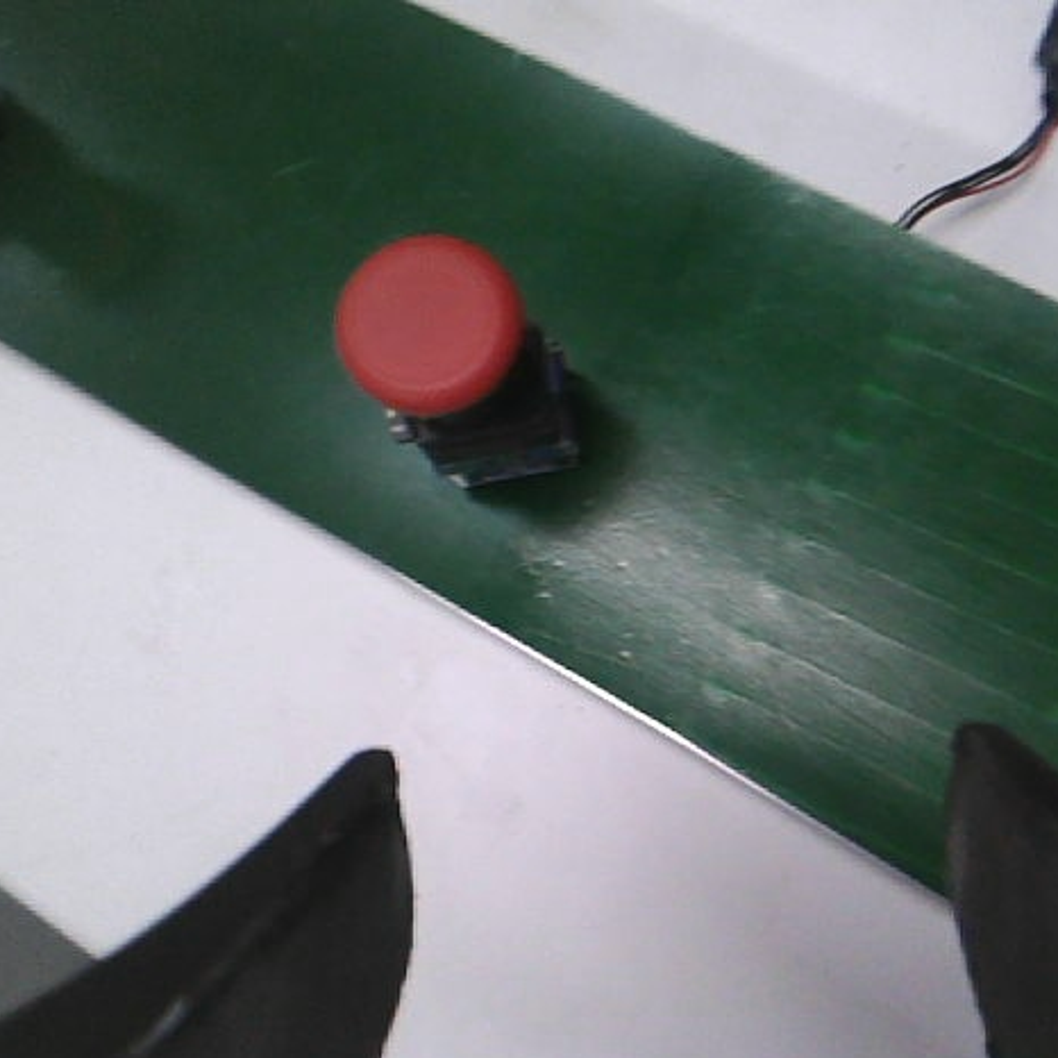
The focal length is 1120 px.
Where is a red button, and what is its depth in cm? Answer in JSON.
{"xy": [432, 316], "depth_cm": 22.2}
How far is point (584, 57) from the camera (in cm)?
39.1
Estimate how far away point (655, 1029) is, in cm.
32.6
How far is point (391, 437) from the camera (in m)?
0.297
